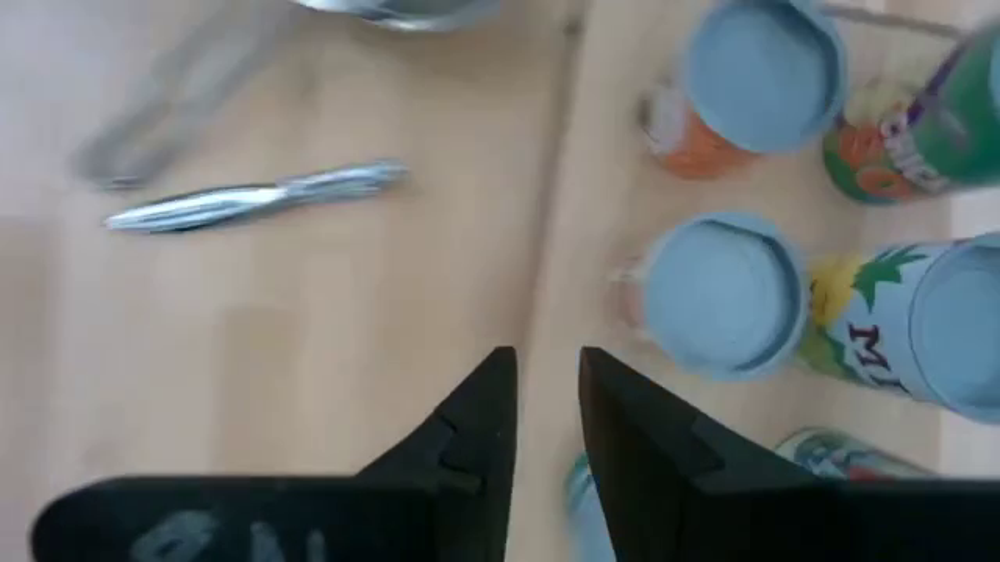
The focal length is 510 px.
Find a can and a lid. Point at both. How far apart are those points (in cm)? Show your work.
Can: pixel (914, 155), depth ≈ 19.9 cm
Lid: pixel (724, 289), depth ≈ 19.2 cm
Difference in the image plane ≈ 9.5 cm
Depth difference = 19.9 - 19.2 = 0.7 cm
Straight-line distance = √(difference in the image plane² + depth difference²) = √(9.5² + 0.7²) = 9.5 cm
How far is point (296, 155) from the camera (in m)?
0.282
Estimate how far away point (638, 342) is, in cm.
24.4
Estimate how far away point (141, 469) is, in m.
0.279
